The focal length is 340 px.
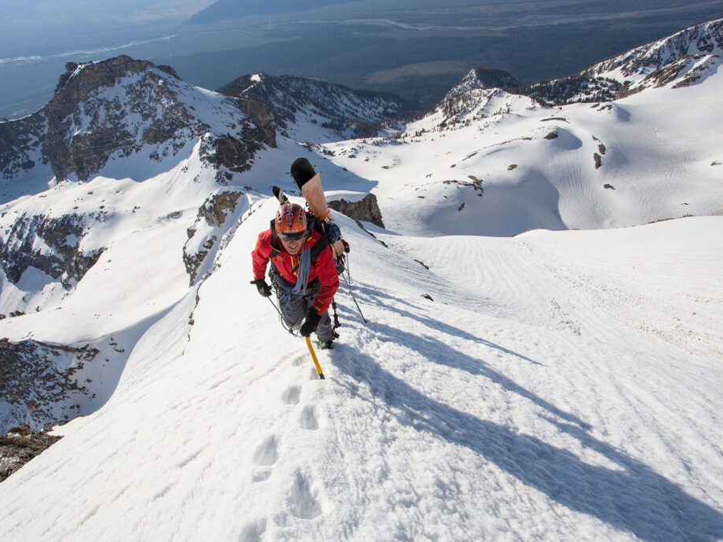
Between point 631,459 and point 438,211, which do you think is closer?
point 631,459

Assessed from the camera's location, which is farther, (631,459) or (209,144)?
(209,144)

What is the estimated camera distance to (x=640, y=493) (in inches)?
150

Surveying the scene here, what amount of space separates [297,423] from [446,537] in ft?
6.23

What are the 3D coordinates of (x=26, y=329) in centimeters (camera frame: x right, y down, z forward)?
(-2705, 476, 2639)

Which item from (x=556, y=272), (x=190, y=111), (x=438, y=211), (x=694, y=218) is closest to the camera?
(x=556, y=272)

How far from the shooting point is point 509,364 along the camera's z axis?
6710 mm

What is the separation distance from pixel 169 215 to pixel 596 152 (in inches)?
2921

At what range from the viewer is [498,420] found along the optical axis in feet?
15.4

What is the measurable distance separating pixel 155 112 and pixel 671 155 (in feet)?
353

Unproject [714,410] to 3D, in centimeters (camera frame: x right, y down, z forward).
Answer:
(613, 243, 600)

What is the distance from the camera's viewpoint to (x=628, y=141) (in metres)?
67.1

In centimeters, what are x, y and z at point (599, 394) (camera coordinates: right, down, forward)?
(413, 216, 594)

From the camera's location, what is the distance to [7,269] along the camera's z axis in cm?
7539

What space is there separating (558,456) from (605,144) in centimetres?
7772

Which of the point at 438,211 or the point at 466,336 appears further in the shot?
the point at 438,211

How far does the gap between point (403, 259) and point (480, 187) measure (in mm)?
35956

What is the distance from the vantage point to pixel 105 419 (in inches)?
252

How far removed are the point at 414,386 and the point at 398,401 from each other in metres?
0.51

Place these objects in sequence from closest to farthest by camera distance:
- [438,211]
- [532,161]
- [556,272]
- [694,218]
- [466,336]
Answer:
1. [466,336]
2. [556,272]
3. [694,218]
4. [438,211]
5. [532,161]

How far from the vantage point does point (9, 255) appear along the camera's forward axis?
7534 cm

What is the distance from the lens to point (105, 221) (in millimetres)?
60915

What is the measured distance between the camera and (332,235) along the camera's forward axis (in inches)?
186
